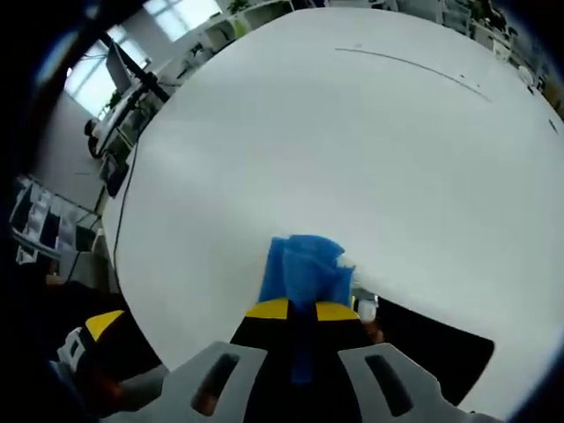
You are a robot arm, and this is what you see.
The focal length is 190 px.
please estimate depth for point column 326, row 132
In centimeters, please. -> 17.5 cm
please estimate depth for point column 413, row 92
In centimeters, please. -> 16.3 cm
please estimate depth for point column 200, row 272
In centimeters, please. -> 16.7 cm
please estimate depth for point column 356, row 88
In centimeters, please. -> 18.6 cm
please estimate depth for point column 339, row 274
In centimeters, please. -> 10.5 cm
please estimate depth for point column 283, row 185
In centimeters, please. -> 17.0 cm
